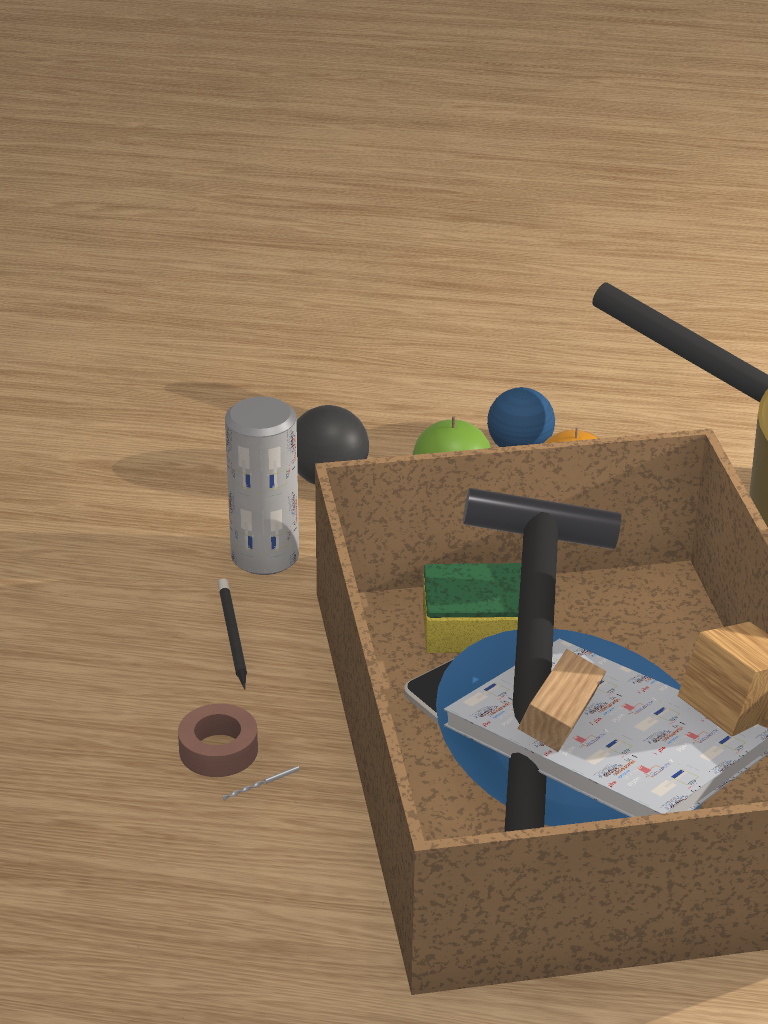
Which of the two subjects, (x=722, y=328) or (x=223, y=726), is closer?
(x=223, y=726)

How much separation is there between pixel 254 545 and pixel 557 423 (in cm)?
33.6

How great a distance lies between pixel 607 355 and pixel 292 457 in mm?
437

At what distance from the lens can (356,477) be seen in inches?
57.32

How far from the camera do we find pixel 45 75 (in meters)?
2.33

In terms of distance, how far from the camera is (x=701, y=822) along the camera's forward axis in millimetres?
1155

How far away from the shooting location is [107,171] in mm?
2121

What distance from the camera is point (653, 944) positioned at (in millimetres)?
1209

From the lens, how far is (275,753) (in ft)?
4.50

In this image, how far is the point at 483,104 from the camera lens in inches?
89.47

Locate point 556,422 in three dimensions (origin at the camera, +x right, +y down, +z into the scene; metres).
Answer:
(0.149, -0.077, 1.723)

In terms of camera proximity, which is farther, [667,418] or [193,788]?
[667,418]

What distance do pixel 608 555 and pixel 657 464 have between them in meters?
0.09

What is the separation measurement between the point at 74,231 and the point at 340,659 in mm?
770

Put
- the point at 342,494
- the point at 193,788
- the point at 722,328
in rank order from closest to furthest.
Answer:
the point at 193,788, the point at 342,494, the point at 722,328

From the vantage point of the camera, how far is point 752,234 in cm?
201.5

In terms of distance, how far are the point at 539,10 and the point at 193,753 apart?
56.97 inches

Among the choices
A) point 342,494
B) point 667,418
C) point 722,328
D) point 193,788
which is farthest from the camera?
point 722,328

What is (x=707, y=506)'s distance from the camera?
1499mm

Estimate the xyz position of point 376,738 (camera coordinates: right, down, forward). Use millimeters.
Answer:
(-5, 142, 1250)

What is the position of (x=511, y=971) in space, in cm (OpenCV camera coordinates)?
(7.7, 27.7, 120.1)

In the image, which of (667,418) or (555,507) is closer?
(555,507)

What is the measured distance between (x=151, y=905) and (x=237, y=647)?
251 mm
